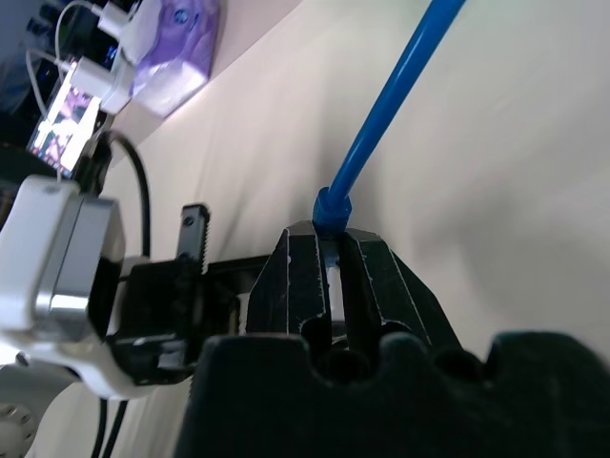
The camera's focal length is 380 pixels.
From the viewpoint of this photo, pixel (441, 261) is 6 in away.
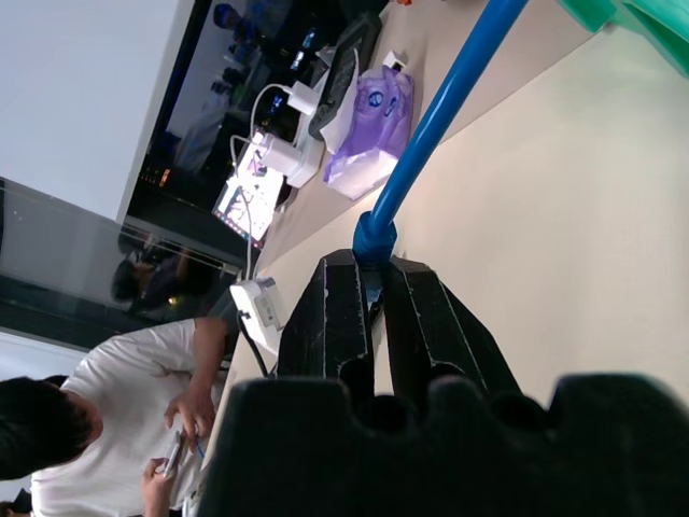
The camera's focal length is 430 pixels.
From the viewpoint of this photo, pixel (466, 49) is 3 in away.
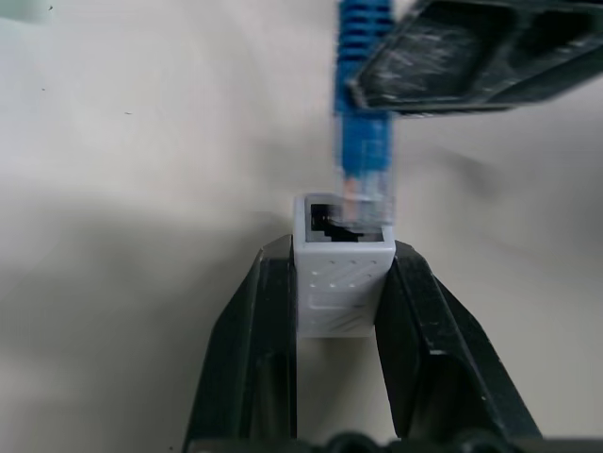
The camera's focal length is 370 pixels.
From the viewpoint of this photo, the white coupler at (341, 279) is 3 in away.
